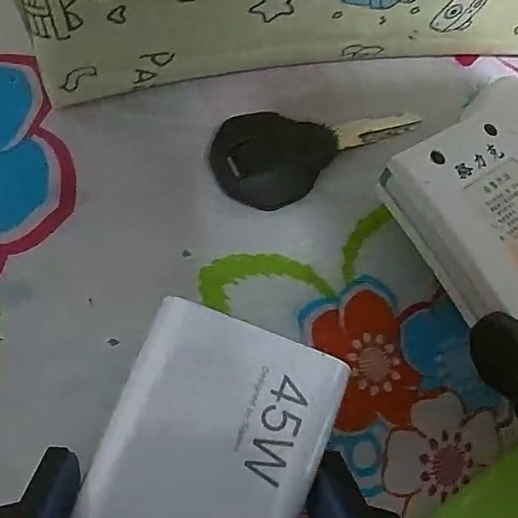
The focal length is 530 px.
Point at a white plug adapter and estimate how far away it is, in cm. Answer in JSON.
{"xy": [218, 430], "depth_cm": 10.6}
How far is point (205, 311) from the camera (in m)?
0.112
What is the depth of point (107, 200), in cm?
14.7
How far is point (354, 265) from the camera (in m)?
0.145
